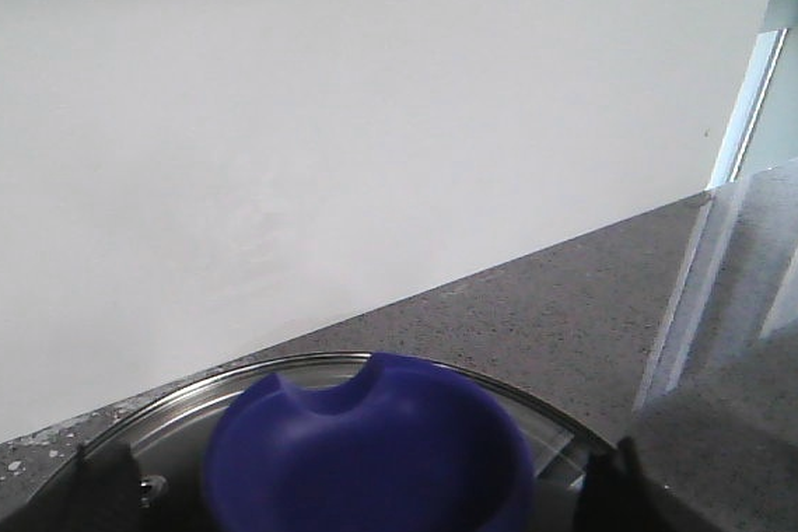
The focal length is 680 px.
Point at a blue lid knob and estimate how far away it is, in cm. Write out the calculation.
Position in the image: (371, 478)
Opposite edges: (215, 516), (531, 455)
Apparent span = sqrt((531 - 215)^2 + (516 - 455)^2) = 322 px
True span: about 5.9 cm
Distance from the camera = focal length * true span / apparent span = 680 * 5.9 / 322 = 12.5 cm
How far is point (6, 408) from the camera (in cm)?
38.7
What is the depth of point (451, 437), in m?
0.139
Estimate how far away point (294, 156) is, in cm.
41.8
